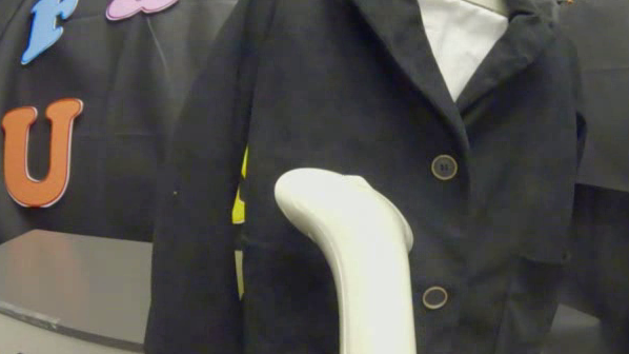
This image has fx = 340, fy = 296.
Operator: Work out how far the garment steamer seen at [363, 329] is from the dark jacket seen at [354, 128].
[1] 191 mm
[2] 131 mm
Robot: 1
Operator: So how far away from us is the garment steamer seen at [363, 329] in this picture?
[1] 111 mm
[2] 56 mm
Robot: 1
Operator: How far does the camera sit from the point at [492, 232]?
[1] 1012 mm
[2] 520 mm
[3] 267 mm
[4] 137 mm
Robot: 3
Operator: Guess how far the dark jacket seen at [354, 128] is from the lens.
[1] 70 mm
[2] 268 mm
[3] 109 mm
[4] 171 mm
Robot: 2
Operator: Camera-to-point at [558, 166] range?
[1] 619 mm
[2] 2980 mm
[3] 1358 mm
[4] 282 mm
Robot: 4
